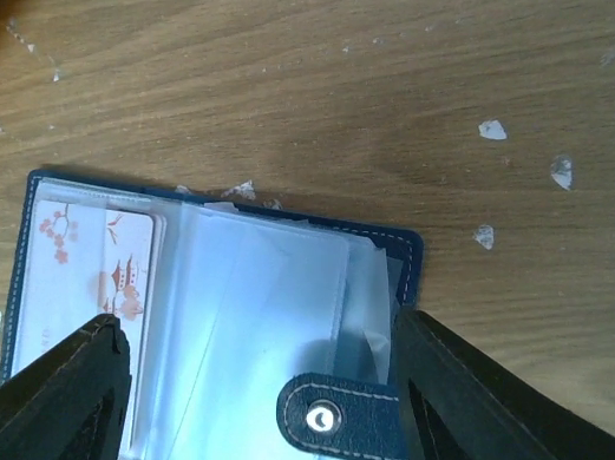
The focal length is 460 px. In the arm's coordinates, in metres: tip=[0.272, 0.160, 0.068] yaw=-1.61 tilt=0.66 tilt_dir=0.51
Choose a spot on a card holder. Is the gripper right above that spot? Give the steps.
Card holder: at (255, 297)
Where the gripper would land: (319, 304)
Gap right in the picture ≈ -0.021 m
Gap up in the picture ≈ 0.001 m
Picture right, in the arm's axes = (cos(yaw), sin(yaw)) = (cos(-1.61), sin(-1.61)) = (-0.039, -0.999)
Picture up, in the arm's axes = (-sin(yaw), cos(yaw)) = (0.999, -0.039)
Move = gap right × picture right + gap up × picture up = -0.021 × (-0.039, -0.999) + 0.001 × (0.999, -0.039) = (0.002, 0.021) m
Goal = tip + move = (0.272, 0.160) + (0.002, 0.021) = (0.274, 0.181) m
Distance to move = √(0.002² + 0.021²) = 0.021 m
Lined up (within 0.02 m)? 0.021 ≥ 0.02, so no
